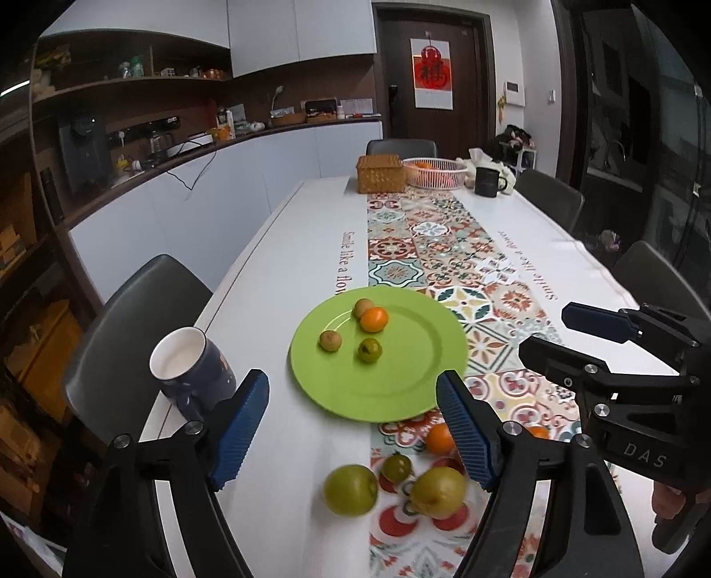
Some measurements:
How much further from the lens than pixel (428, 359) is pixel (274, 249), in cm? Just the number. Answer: 28.0
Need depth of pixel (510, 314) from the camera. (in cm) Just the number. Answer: 37.2
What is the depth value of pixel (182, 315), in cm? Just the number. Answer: 43.9
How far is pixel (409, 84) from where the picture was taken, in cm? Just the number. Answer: 169.0
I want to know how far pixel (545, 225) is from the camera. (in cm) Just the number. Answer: 63.1
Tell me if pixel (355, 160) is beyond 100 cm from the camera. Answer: Yes.
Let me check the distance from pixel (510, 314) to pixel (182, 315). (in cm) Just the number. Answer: 56.3
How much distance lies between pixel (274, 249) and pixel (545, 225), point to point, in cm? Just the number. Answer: 75.2
